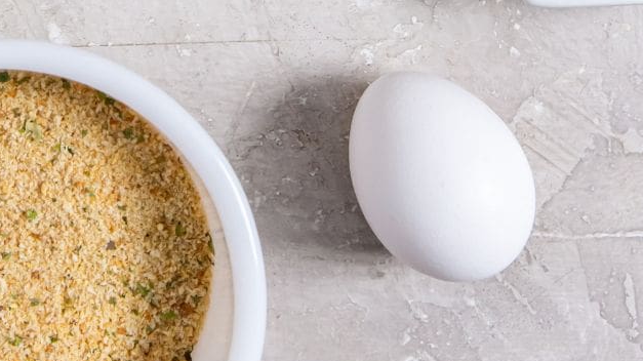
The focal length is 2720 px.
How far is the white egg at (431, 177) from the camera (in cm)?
68.9
